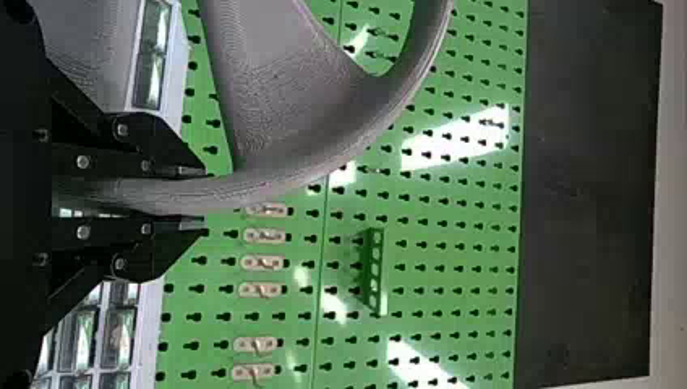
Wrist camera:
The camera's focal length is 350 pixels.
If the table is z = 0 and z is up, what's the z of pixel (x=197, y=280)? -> Approx. 0 millimeters
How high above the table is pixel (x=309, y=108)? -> Approx. 522 millimeters
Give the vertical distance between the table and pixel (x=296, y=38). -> Approx. 526 millimeters
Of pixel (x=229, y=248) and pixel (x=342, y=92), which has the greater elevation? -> Pixel (x=342, y=92)
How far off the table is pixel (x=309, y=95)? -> Approx. 522 millimeters
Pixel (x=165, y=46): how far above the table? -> Approx. 158 millimeters
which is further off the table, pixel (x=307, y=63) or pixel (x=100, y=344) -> Pixel (x=307, y=63)
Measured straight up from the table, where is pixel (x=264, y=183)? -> Approx. 544 millimeters
